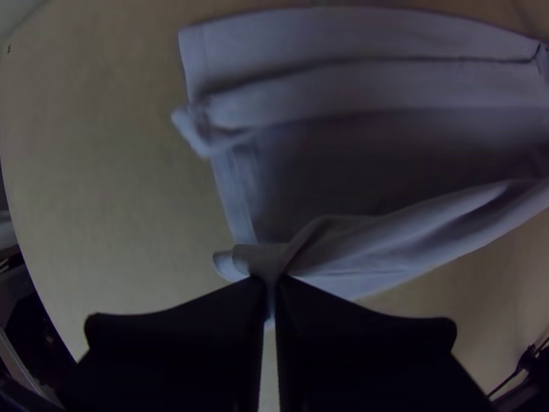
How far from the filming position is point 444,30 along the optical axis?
174 millimetres

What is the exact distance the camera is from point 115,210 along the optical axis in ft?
0.618

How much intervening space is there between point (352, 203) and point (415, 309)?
120mm

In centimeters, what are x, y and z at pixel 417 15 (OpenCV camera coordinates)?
(13.7, -18.2, 17.3)

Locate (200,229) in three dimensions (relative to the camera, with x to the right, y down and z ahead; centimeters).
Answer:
(-5.5, 1.7, 19.2)

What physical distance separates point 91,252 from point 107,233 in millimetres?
29

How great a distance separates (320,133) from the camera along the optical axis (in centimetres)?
18.6

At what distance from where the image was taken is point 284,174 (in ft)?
0.619

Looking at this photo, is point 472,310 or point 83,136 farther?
point 472,310

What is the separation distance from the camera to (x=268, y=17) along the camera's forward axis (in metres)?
0.176

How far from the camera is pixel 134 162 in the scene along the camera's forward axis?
0.609 feet

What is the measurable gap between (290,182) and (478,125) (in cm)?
19.2

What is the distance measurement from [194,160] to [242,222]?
5.8 centimetres

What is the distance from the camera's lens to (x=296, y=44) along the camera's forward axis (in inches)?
6.93

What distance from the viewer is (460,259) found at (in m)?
0.200

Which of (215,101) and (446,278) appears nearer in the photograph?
(215,101)

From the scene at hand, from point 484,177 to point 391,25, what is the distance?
16.3 cm

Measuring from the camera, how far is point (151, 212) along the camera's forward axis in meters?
0.190

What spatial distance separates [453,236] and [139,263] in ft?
0.876

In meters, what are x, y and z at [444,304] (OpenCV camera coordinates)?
(0.164, 0.095, 0.203)
